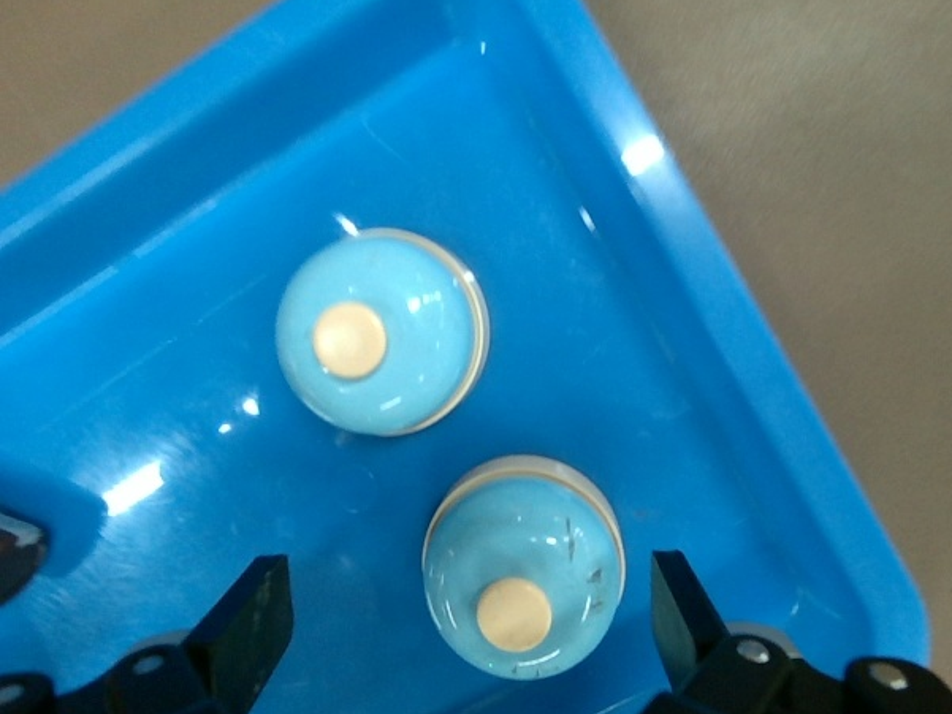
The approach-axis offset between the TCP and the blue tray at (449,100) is 2.0 inches.
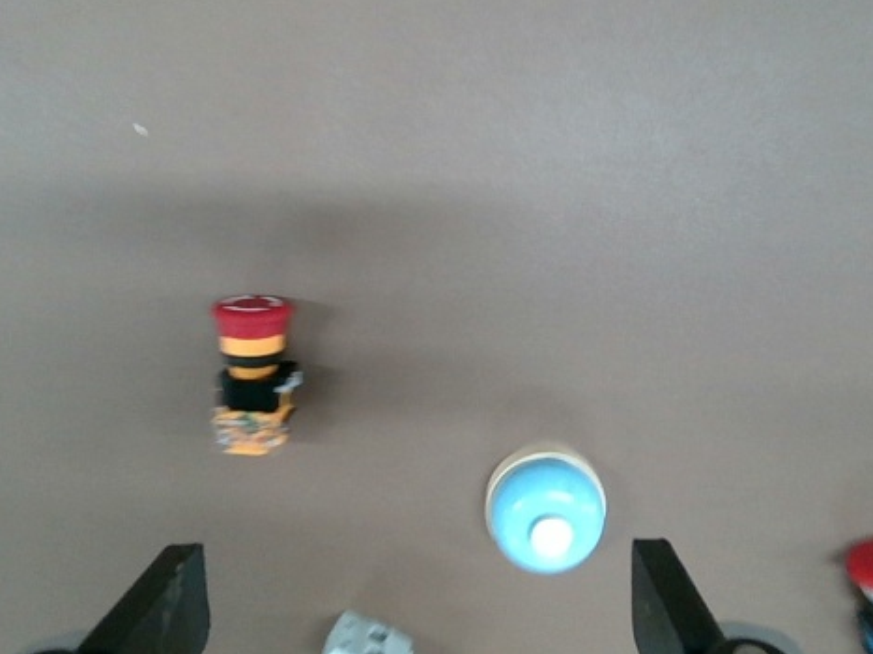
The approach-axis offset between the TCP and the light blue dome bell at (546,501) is 7.7 inches.
